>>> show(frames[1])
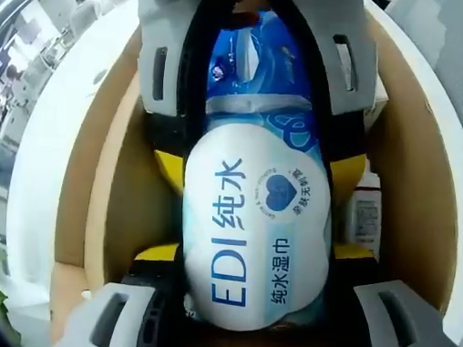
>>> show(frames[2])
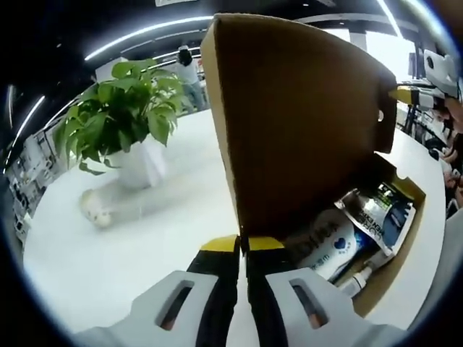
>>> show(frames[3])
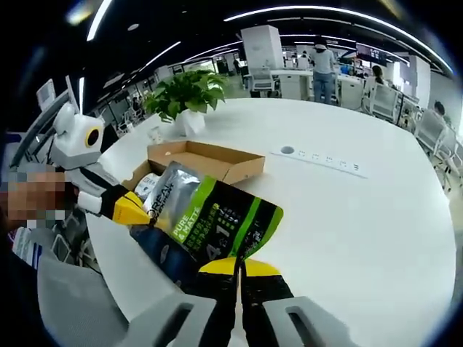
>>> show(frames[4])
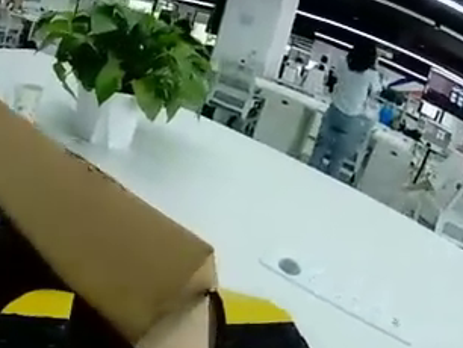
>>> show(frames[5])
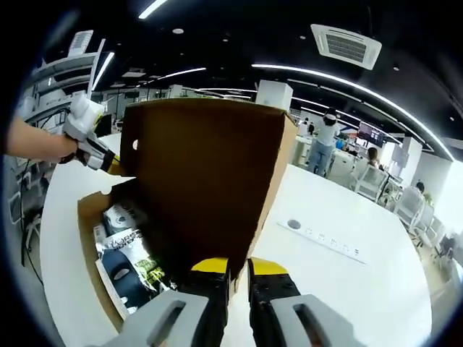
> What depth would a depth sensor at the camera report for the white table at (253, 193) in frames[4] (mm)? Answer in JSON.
{"result_mm": 698}
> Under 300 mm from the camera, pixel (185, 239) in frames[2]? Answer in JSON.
{"result": true}
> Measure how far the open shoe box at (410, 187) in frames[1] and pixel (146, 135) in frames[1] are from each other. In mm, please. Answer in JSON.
{"result_mm": 151}
